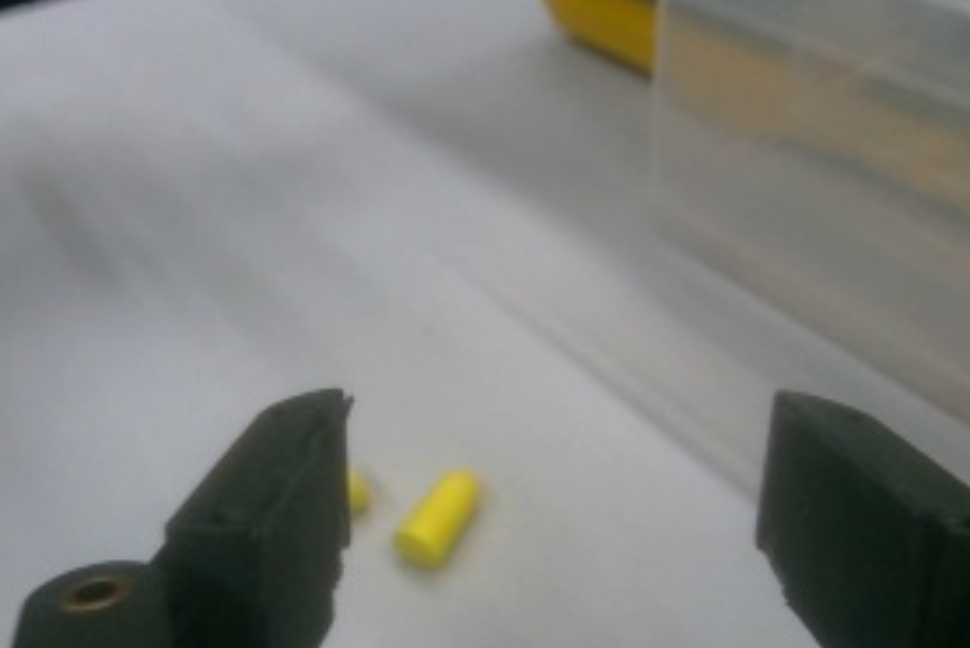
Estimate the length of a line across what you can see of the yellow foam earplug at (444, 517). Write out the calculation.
Real size ~ 2.4 cm
Opposite edges: (409, 560), (474, 482)
Size in pixels = sqrt((474 - 409)**2 + (560 - 482)**2) = 102 px
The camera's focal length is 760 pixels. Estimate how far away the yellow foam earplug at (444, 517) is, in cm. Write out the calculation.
Depth = focal length * real size / size in pixels = 760 * 2.4 / 102 = 17.9 cm
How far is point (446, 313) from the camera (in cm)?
23.3
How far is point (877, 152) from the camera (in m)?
0.159
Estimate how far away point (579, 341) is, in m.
0.222
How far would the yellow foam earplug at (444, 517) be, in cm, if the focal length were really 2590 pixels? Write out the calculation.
Depth = focal length * real size / size in pixels = 2590 * 2.4 / 102 = 60.9 cm
